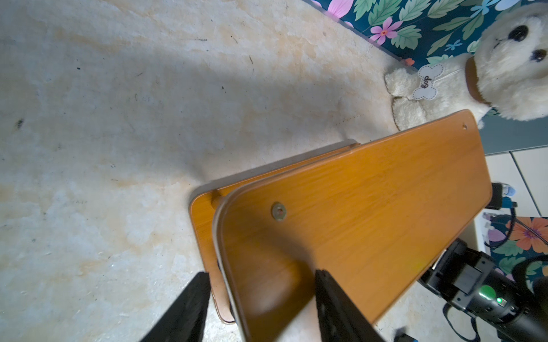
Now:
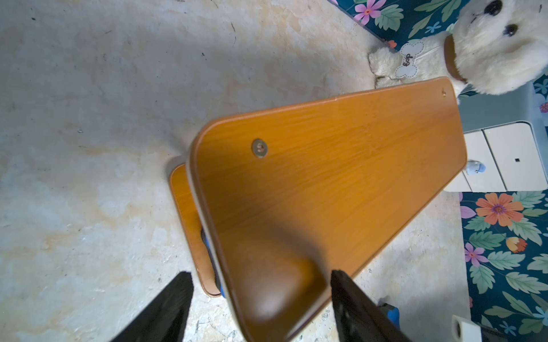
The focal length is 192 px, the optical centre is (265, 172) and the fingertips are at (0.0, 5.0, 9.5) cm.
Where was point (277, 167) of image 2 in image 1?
[295, 227]
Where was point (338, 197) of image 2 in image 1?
[354, 250]
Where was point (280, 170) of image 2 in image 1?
[298, 229]
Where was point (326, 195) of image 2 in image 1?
[343, 249]
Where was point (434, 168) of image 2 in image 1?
[455, 206]
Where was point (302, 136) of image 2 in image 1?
[320, 193]
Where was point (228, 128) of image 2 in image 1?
[251, 196]
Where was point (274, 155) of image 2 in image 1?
[292, 216]
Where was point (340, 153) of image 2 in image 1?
[356, 204]
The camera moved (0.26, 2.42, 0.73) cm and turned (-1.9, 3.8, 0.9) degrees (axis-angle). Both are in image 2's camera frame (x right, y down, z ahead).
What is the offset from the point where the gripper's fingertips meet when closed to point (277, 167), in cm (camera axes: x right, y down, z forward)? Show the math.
Match in image 1: (295, 227)
Lens distortion: small
Corrected for the turn = (295, 227) rotated by (1.9, -3.8, -0.9) degrees = (283, 219)
Disparity in y = 219 - 167 = 52 px
Pixels from centre = 219 - 172 = 47 px
Depth = (focal length * move down - pixels from centre * move ahead) / disparity = (192 * 2.42 - 47 * 0.73) / 52 = (464.64 - 34.31) / 52 = 430.33 / 52 = 8.3 cm
Right of the camera = (x - centre x) * depth / focal length = (277 - 265) * 8.3 / 192 = 0.5 cm
Down from the camera = (y - centre y) * depth / focal length = (167 - 172) * 8.3 / 192 = -0.2 cm
From the fingertips = (right, down, depth) - fingertips = (0.5, -0.2, 8.3) - (0.0, 5.0, 9.5) = (0.5, -5.2, -1.2) cm
Between the fingers? no
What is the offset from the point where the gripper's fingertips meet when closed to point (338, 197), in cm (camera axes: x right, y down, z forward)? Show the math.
Match in image 1: (354, 250)
Lens distortion: small
Corrected for the turn = (354, 250) rotated by (1.9, -3.8, -0.9) degrees = (339, 239)
Disparity in y = 239 - 197 = 42 px
Pixels from centre = 239 - 172 = 67 px
Depth = (focal length * move down - pixels from centre * move ahead) / disparity = (192 * 2.42 - 67 * 0.73) / 42 = (464.64 - 48.91) / 42 = 415.73 / 42 = 9.9 cm
Right of the camera = (x - centre x) * depth / focal length = (338 - 265) * 9.9 / 192 = 3.8 cm
Down from the camera = (y - centre y) * depth / focal length = (197 - 172) * 9.9 / 192 = 1.3 cm
From the fingertips = (right, down, depth) - fingertips = (3.8, 1.3, 9.9) - (0.0, 5.0, 9.5) = (3.8, -3.7, 0.4) cm
Between the fingers? no
